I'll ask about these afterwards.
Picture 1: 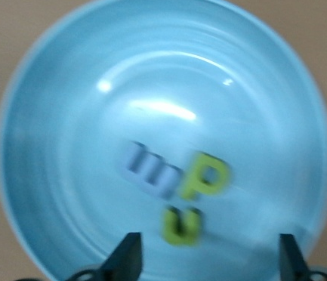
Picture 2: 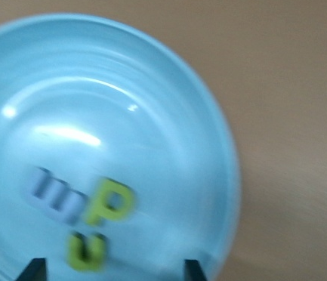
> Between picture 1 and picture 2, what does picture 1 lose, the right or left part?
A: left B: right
B: right
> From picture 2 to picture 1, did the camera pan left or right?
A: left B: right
A: left
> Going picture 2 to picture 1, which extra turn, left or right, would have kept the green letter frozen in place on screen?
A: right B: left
A: right
